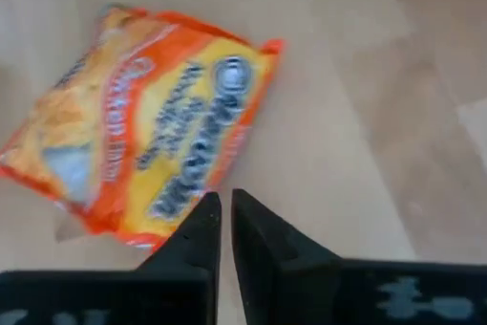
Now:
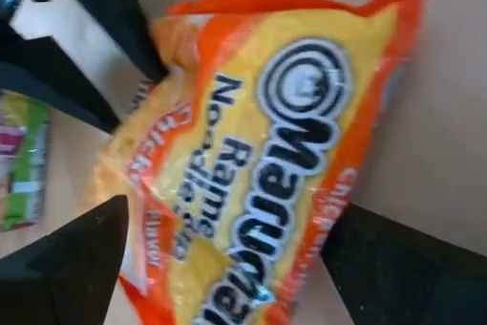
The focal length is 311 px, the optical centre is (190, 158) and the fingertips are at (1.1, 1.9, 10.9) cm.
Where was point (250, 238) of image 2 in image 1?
[197, 153]
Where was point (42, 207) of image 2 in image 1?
out of view
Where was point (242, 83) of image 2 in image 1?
[202, 69]
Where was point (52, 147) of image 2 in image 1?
out of view
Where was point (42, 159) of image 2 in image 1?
out of view
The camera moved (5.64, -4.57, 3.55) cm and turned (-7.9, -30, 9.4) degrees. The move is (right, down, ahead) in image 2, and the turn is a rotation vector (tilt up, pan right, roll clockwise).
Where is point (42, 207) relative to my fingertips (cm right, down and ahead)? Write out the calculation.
In image 1: out of view, so can't triangulate
Estimated depth ≈ 24.1 cm
Right of the camera ≈ -11.6 cm
Down from the camera ≈ 3.9 cm
Offset = (right, down, depth) − fingertips = (-11.6, 3.9, 24.1) − (1.1, 1.9, 10.9) = (-12.7, 2.0, 13.2) cm
If I closed now, would that point be between the fingertips? no
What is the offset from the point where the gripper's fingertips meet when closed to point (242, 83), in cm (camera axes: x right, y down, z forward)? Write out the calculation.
In image 1: (202, 69)
Lens distortion: small
Corrected for the turn = (202, 69) rotated by (7.9, 30, -9.4) degrees = (367, -17)
Parallax in x = 367 − 242 = 125 px
Pixels from centre = 367 − 190 = 177 px
Depth = (focal length × move right − pixels from centre × move ahead) / parallax = (311 × 5.64 − 177 × 3.55) / 125 = (1754.04 − 628.35) / 125 = 1125.69 / 125 = 9.0 cm
Right of the camera = (x − centre x) × depth / focal length = (242 − 190) × 9.0 / 311 = 1.5 cm
Down from the camera = (y − centre y) × depth / focal length = (83 − 158) × 9.0 / 311 = -2.2 cm
Offset = (right, down, depth) − fingertips = (1.5, -2.2, 9.0) − (1.1, 1.9, 10.9) = (0.4, -4.1, -1.9) cm
If I closed now, would that point be between the fingertips? no
